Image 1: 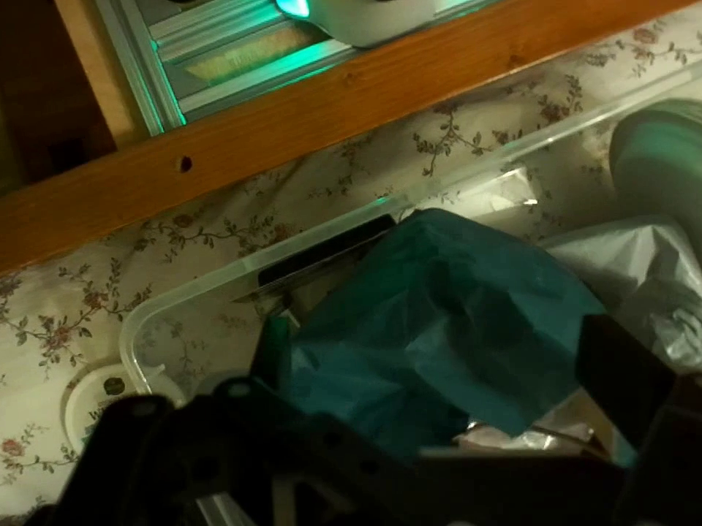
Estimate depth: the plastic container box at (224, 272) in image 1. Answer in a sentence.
Seen from the camera, the plastic container box at (224, 272) in image 1 lies at a depth of 36.1 centimeters.
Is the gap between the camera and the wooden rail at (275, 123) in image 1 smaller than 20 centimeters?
No
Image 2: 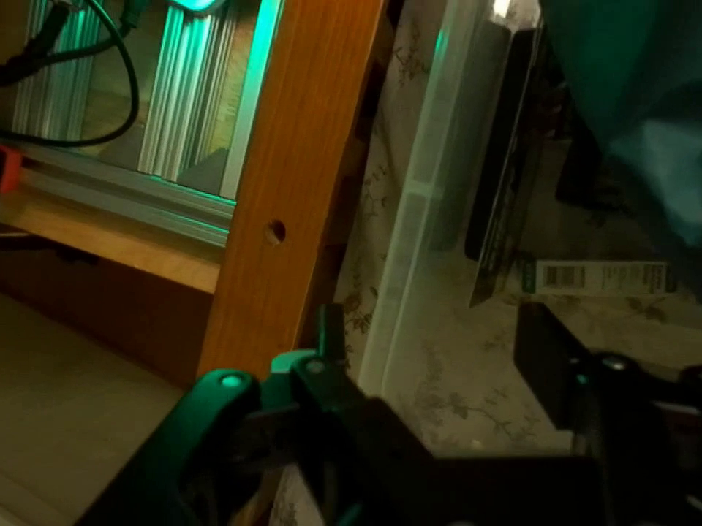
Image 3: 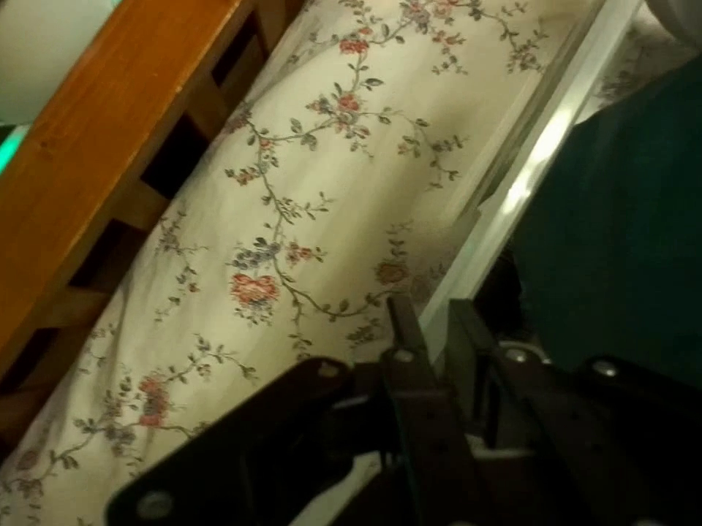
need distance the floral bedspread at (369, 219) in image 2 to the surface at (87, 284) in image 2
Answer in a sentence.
The Euclidean distance from the floral bedspread at (369, 219) in image 2 to the surface at (87, 284) in image 2 measures 131.0 centimeters.
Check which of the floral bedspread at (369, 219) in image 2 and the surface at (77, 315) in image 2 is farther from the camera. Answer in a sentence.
As for the floral bedspread at (369, 219) in image 2 and the surface at (77, 315) in image 2, the farther away is the surface at (77, 315) in image 2.
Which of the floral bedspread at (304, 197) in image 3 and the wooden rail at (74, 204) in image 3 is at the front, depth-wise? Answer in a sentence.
Of the wooden rail at (74, 204) in image 3 and the floral bedspread at (304, 197) in image 3, the one nearer the lens is the wooden rail.
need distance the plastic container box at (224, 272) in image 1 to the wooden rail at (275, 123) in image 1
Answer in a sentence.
The actual distance between the plastic container box at (224, 272) in image 1 and the wooden rail at (275, 123) in image 1 is close to 18.5 centimeters.
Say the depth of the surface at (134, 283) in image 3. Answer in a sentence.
By my estimate, the surface at (134, 283) in image 3 is 46.8 centimeters from the camera.
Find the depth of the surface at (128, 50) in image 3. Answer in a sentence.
The picture puts the surface at (128, 50) in image 3 at a depth of 32.9 centimeters.
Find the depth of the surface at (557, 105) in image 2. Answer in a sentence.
Along the camera's viewing axis, the surface at (557, 105) in image 2 is 40.7 centimeters out.
